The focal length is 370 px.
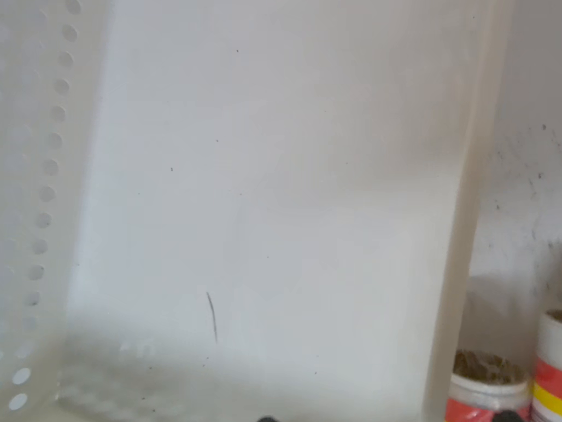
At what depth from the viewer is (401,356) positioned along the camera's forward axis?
16.4 centimetres

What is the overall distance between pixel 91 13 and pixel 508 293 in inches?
11.07

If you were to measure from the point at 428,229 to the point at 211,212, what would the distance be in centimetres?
12.3

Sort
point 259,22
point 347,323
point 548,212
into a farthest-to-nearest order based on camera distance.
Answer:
point 259,22 > point 347,323 > point 548,212

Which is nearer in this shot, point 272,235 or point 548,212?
point 548,212

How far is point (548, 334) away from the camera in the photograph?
0.410 ft

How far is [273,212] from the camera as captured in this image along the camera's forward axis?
0.207 meters

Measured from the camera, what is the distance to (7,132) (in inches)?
9.50

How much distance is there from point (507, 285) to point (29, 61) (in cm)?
27.2

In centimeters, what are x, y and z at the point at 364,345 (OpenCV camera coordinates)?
(4.1, 6.1, 17.3)

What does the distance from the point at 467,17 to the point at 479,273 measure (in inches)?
4.56

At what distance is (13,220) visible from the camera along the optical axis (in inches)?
9.83

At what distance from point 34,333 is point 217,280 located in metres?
0.124

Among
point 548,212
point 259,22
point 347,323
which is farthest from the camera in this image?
point 259,22

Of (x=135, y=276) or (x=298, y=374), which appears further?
(x=135, y=276)

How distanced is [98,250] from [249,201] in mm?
109

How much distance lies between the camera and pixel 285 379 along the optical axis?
191 millimetres

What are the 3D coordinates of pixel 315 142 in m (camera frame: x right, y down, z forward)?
(0.020, -0.034, 0.199)

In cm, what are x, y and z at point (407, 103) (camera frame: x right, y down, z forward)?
(6.3, -5.0, 17.8)

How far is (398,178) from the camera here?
0.176 metres

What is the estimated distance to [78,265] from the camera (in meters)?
0.271

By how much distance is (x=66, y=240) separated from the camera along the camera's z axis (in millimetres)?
269
